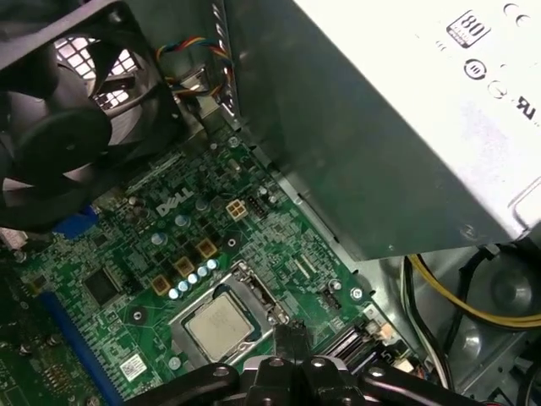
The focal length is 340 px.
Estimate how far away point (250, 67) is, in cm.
15.9
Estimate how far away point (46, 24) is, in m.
0.10
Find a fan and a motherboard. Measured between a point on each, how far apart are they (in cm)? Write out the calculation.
Fan: at (68, 148), depth: about 13.3 cm
Motherboard: at (199, 257), depth: about 21.7 cm
Gap across the image: about 6.6 cm
Depth gap = 21.7 - 13.3 = 8.4 cm
Total distance = sqrt(gap across the image^2 + depth gap^2) = sqrt(6.6^2 + 8.4^2) = 10.7 cm
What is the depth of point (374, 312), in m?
0.21
